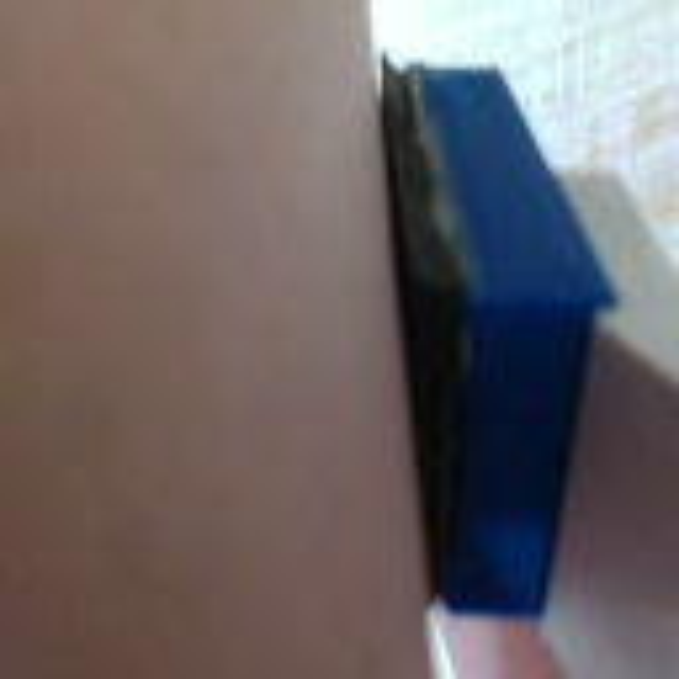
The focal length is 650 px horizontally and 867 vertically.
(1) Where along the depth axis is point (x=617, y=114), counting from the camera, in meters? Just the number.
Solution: 0.190
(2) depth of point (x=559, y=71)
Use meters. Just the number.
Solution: 0.183
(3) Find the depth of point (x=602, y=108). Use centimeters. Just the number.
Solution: 18.9
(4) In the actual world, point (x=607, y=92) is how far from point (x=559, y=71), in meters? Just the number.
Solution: 0.015
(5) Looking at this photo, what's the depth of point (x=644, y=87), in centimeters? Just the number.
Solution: 18.8
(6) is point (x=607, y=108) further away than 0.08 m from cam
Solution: Yes
